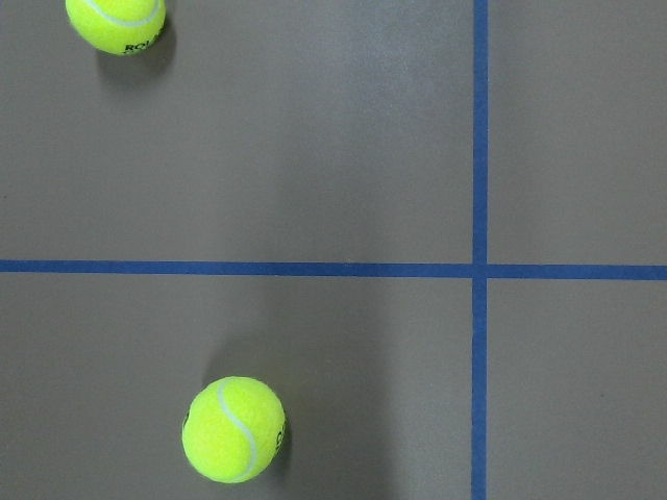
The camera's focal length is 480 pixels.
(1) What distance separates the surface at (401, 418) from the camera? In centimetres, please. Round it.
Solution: about 35 cm
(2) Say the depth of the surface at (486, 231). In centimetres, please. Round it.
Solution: about 34 cm
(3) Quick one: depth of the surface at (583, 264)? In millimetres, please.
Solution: about 334 mm
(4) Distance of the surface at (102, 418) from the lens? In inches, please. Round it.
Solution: about 15 in
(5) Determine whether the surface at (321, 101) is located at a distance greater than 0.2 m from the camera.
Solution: yes
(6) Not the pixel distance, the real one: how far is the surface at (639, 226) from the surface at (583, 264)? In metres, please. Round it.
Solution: about 0.05 m
